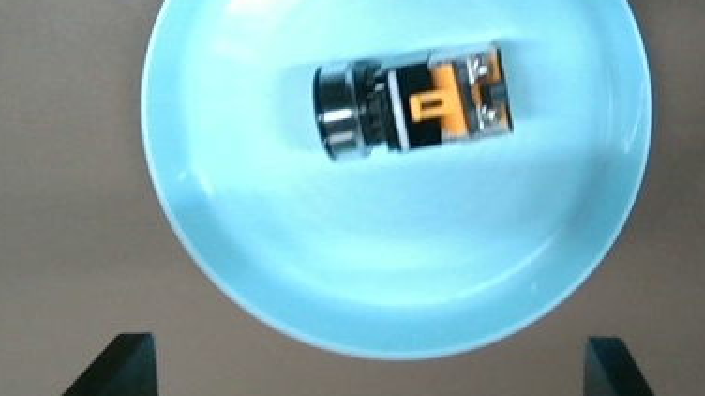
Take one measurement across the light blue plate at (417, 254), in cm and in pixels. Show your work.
Physical span ≈ 18.4 cm
Opposite edges: (143, 107), (649, 107)
Span in the image = 649 - 143 = 506 px
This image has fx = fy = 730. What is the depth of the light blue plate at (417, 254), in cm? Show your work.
Depth = focal length * physical span / span in the image = 730 * 18.4 / 506 = 26.5 cm
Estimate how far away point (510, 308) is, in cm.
28.1
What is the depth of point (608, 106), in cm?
26.7
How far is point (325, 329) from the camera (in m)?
0.284
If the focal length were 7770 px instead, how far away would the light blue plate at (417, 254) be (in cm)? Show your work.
Depth = focal length * physical span / span in the image = 7770 * 18.4 / 506 = 282.5 cm
